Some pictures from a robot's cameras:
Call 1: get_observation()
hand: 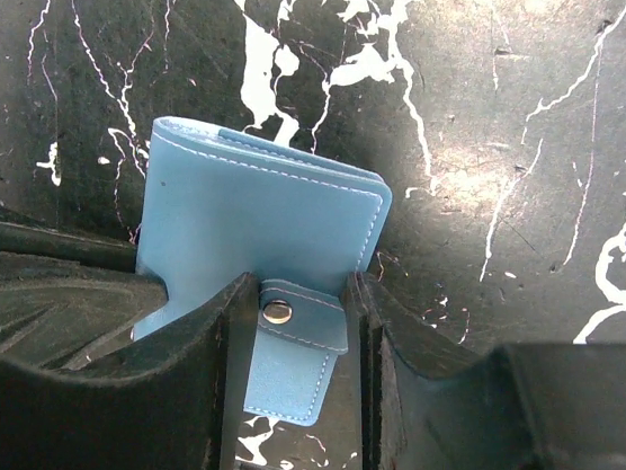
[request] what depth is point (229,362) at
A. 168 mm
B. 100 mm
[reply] B. 100 mm
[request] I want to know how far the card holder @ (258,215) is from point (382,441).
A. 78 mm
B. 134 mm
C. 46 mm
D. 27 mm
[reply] A. 78 mm
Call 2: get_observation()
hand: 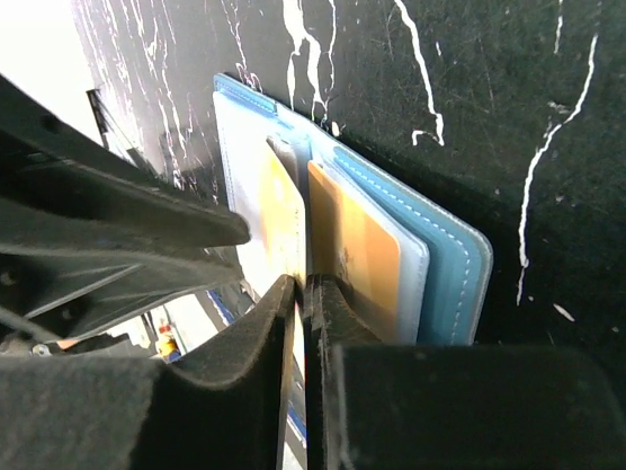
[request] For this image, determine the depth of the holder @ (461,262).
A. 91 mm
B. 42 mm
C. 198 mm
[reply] A. 91 mm
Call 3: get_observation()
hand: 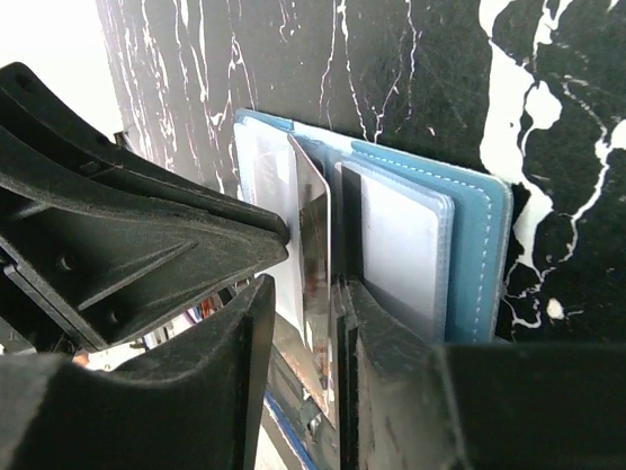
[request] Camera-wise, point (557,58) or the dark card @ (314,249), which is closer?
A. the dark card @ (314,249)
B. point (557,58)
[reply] B. point (557,58)
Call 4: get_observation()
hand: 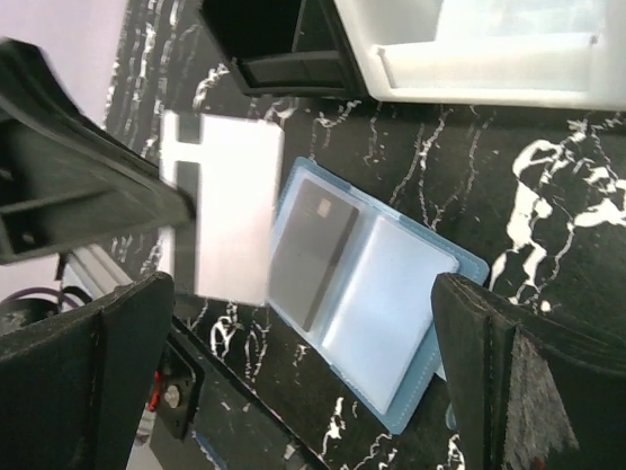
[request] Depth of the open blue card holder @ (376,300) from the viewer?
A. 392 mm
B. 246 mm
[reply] B. 246 mm
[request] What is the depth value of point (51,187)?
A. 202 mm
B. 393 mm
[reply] A. 202 mm
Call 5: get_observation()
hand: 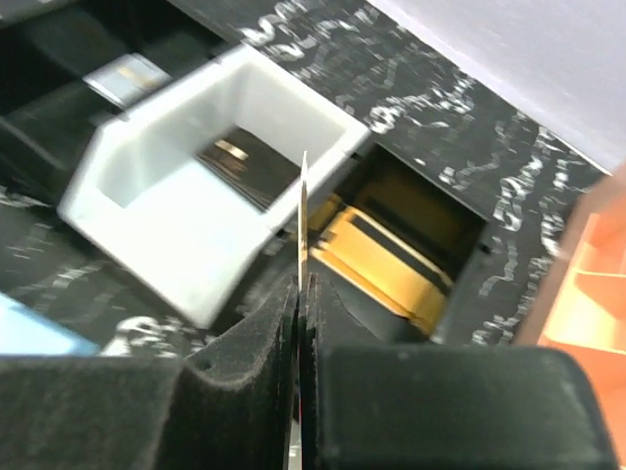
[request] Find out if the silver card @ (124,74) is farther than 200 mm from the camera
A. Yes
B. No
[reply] A. Yes
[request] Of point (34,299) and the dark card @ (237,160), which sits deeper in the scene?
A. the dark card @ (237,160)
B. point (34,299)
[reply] A. the dark card @ (237,160)
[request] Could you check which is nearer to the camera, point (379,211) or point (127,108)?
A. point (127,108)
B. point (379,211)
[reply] A. point (127,108)
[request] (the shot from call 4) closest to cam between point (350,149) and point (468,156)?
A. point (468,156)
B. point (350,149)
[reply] A. point (468,156)
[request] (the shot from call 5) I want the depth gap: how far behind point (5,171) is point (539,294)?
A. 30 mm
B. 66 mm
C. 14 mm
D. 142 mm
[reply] B. 66 mm
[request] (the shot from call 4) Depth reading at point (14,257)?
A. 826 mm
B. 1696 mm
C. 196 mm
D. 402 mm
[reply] C. 196 mm
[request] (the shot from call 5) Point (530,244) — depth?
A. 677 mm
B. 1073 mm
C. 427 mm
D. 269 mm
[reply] C. 427 mm
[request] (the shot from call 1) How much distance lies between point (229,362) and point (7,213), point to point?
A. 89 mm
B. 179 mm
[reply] A. 89 mm
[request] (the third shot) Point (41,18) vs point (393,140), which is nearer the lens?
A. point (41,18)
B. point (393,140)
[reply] B. point (393,140)
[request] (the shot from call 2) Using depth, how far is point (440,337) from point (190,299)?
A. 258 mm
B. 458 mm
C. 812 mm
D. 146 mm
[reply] B. 458 mm
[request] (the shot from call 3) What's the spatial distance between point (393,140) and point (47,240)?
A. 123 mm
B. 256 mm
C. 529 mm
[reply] A. 123 mm
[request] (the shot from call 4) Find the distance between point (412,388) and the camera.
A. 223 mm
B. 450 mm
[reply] A. 223 mm
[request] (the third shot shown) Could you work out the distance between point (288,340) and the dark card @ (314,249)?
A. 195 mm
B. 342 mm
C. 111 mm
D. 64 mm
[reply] C. 111 mm
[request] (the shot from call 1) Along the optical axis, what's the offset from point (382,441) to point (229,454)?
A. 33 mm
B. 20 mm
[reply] B. 20 mm
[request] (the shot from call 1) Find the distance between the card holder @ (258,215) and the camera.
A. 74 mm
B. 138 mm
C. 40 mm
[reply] B. 138 mm
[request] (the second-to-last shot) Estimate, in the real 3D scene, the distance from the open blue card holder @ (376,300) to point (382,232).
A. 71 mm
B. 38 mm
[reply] B. 38 mm
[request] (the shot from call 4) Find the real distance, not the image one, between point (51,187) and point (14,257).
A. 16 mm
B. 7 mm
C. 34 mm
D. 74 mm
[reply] C. 34 mm
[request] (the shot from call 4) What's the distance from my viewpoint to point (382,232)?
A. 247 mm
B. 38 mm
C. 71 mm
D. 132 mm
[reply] A. 247 mm
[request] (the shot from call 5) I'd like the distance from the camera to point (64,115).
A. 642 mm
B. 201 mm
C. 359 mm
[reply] C. 359 mm
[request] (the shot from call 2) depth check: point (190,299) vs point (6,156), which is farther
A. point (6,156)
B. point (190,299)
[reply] B. point (190,299)
